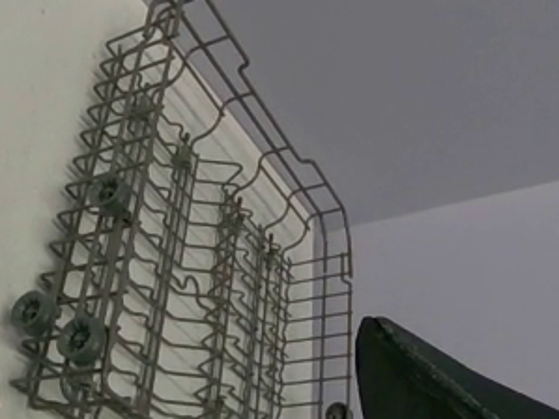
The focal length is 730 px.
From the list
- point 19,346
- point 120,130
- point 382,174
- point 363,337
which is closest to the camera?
point 363,337

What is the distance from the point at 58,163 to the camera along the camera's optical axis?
0.61 meters

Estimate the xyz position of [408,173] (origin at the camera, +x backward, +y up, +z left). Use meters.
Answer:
(-1.057, 0.050, -0.177)

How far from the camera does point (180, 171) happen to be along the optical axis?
2.602 ft

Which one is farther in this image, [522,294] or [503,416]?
[522,294]

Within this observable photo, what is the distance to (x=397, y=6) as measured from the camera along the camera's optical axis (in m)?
0.81

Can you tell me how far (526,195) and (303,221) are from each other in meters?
0.31

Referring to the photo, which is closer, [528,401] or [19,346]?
[528,401]

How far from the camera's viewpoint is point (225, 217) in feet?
2.86

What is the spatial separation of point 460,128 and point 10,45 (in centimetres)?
59.3

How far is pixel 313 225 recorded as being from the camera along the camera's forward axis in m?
1.15

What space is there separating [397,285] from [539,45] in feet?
1.30

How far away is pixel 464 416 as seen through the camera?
9.4cm

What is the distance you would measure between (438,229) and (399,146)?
6.71 inches

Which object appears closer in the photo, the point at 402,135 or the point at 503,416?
the point at 503,416

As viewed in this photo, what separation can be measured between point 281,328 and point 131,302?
32.0cm

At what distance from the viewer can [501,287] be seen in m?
1.02

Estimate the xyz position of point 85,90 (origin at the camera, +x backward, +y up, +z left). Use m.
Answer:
(-0.669, 0.110, 0.181)

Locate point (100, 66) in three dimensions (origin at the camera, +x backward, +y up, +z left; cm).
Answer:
(-70.0, 13.9, 17.4)

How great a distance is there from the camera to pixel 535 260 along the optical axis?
1.02 meters

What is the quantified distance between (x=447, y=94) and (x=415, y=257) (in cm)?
27.8

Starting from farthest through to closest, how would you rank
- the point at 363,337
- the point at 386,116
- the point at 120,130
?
the point at 386,116
the point at 120,130
the point at 363,337

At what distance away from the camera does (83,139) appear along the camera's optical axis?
2.127ft
